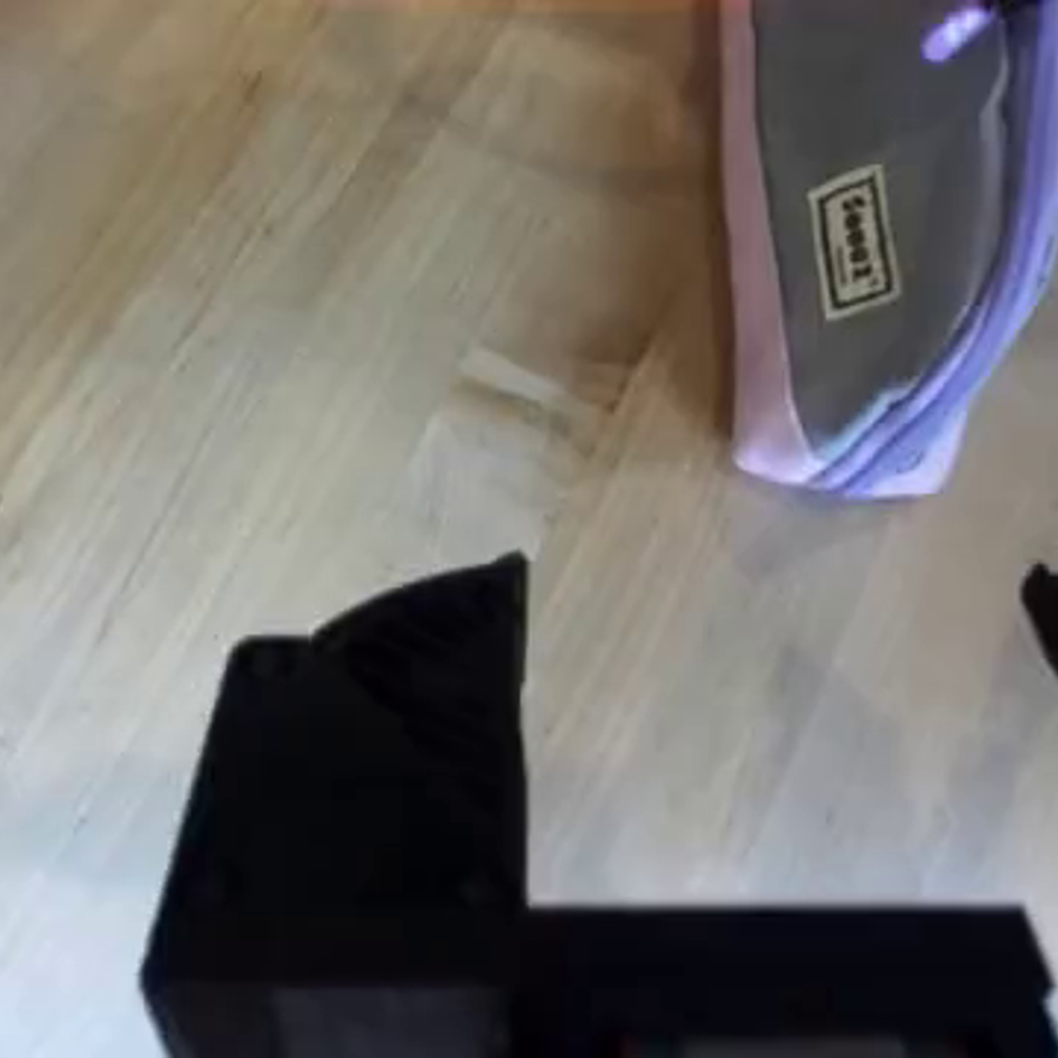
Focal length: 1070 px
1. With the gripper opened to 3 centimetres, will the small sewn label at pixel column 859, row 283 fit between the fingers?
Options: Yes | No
Yes
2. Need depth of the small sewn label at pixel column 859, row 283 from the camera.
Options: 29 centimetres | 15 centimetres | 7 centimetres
29 centimetres
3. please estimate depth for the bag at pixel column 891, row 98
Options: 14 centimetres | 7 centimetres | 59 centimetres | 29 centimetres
29 centimetres
